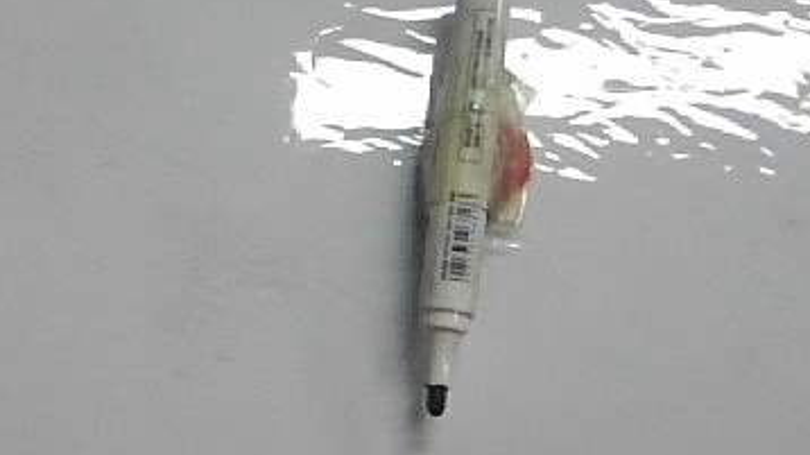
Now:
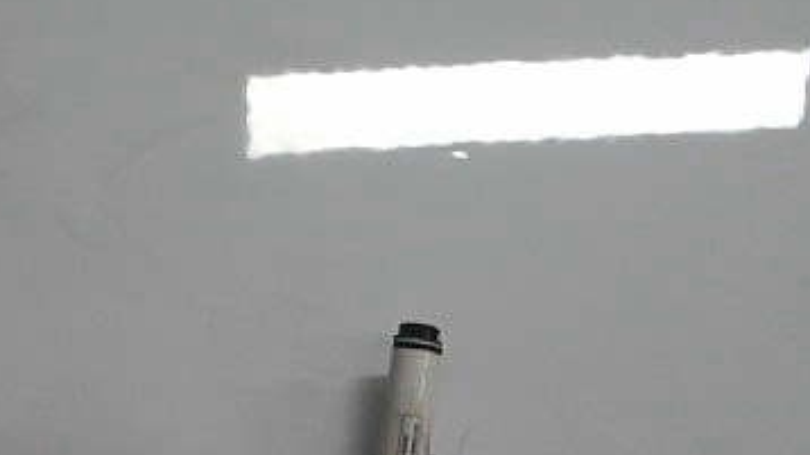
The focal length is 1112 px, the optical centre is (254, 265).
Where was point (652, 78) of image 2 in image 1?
out of view
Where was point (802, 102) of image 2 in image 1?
out of view
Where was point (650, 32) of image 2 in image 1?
out of view
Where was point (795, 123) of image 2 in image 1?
out of view
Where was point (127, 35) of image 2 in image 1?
out of view
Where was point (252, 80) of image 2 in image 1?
out of view
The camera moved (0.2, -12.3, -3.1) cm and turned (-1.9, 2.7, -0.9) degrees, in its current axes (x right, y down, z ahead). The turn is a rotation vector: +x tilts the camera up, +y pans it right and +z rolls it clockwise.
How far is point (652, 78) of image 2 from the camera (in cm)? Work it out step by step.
In image 1: out of view, so can't triangulate
Depth ≈ 40.1 cm
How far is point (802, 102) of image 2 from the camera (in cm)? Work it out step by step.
In image 1: out of view, so can't triangulate
Depth ≈ 40.2 cm
